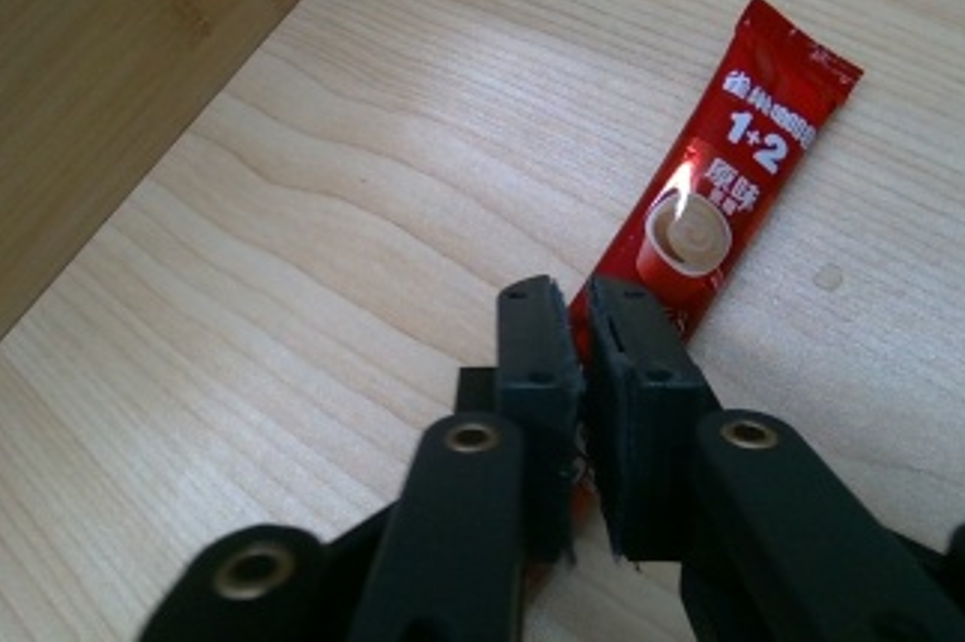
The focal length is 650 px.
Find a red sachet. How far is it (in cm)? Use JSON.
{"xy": [784, 82], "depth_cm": 12.2}
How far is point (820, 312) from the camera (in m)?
0.121
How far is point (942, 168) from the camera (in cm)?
12.6
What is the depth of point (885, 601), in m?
0.047
